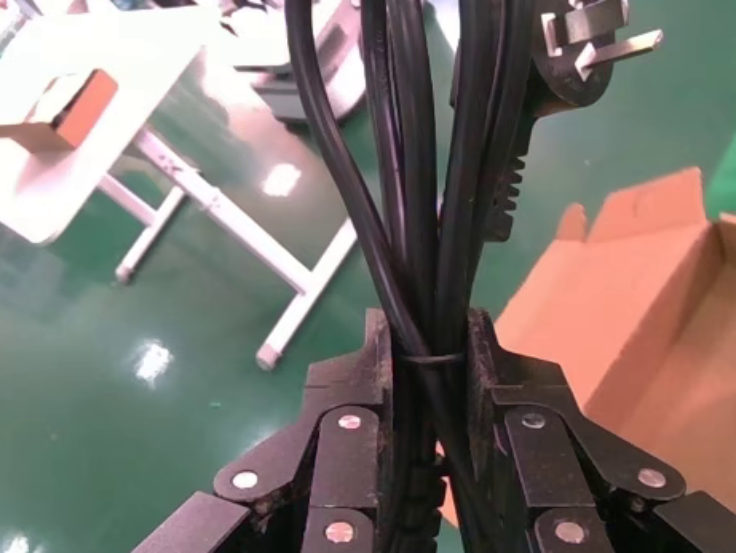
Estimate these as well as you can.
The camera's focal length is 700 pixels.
Of the spot at pixel <259, 477> and the spot at pixel <419, 286>, the camera is closer to the spot at pixel <259, 477>.
The camera depth at the spot at pixel <567, 547> is 0.089 meters.
Between the spot at pixel <348, 451> and the spot at pixel <427, 320>, the greater distance from the camera belongs to the spot at pixel <427, 320>.
In camera coordinates, the spot at pixel <447, 315> has a depth of 0.147 meters.
The camera is separated from the spot at pixel <358, 101> by 2.447 meters.
